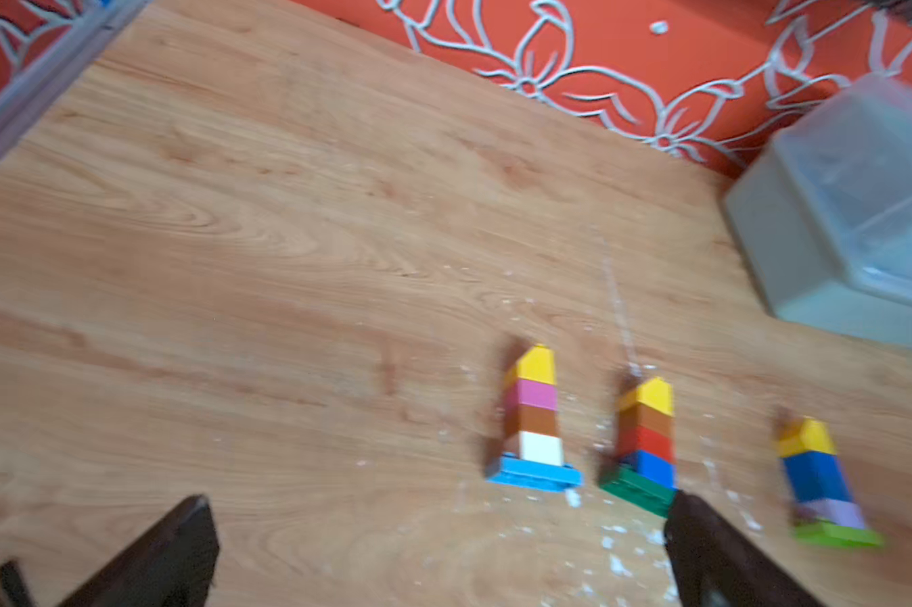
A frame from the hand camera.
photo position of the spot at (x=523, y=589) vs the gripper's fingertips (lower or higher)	lower
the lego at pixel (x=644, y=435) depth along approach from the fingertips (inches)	7.9
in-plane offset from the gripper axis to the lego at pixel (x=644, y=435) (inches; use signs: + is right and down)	(6.5, 7.6)
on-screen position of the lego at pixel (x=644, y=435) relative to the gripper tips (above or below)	above
